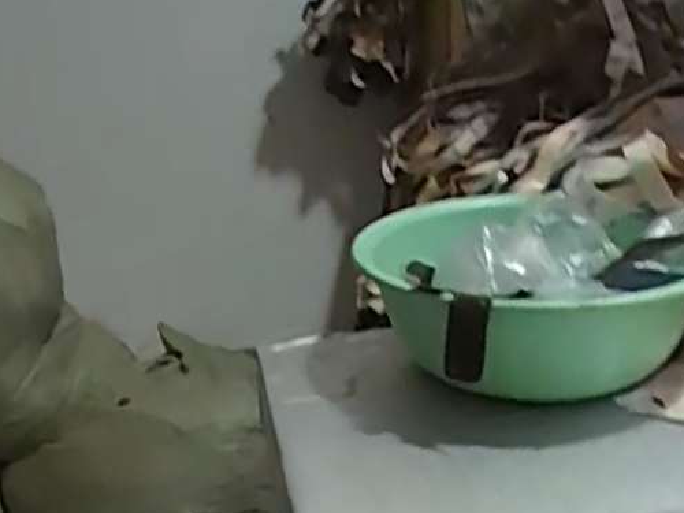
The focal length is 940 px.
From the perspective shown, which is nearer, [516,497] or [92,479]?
[516,497]

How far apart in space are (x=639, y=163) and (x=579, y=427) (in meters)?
0.27

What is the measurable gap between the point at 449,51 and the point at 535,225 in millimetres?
630

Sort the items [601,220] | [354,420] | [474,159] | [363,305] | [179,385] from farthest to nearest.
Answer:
[179,385]
[474,159]
[363,305]
[601,220]
[354,420]

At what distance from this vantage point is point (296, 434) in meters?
0.77

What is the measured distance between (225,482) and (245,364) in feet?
0.68

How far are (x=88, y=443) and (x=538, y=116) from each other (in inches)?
33.44

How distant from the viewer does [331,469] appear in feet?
2.34

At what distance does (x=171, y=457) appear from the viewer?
148.2 centimetres

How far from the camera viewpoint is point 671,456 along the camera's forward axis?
27.38 inches

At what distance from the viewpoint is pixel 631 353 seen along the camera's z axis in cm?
75.7

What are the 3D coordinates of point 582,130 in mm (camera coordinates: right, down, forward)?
(263, -138, 1028)

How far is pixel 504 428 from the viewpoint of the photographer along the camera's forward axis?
2.480 feet

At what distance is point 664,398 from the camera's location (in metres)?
0.77

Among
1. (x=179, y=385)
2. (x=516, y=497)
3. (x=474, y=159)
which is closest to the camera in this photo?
(x=516, y=497)

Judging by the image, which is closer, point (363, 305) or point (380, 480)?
point (380, 480)

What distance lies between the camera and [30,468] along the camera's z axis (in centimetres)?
147.5

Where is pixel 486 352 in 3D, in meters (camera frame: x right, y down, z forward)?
(0.108, 0.071, 0.696)

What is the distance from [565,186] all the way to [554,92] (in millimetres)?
353

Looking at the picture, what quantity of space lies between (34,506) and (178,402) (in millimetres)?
304

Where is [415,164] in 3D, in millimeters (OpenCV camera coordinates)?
(98, -123, 1262)

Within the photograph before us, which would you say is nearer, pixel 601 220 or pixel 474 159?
pixel 601 220

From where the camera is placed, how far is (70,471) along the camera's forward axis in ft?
4.87
